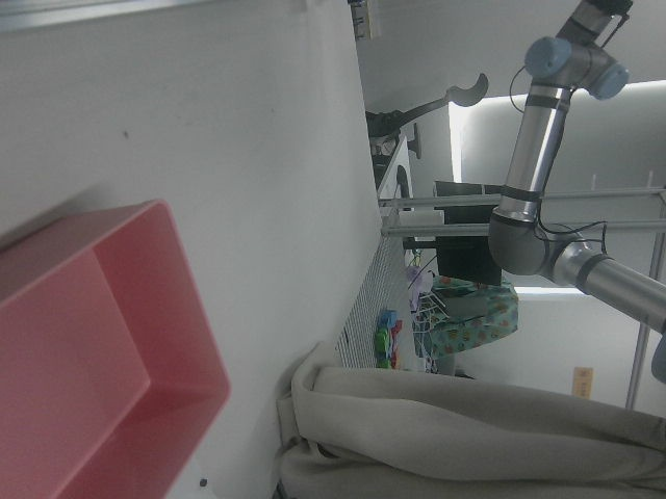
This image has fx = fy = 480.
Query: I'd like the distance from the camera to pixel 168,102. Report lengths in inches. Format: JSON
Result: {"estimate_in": 23.8}
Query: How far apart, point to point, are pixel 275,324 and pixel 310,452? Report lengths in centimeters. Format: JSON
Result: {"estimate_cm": 23.4}
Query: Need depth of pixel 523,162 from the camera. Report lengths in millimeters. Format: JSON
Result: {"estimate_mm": 964}
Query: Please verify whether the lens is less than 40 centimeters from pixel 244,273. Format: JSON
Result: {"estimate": false}
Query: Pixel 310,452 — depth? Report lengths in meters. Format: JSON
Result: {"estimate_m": 0.850}
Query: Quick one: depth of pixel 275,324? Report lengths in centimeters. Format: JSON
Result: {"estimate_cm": 89.7}
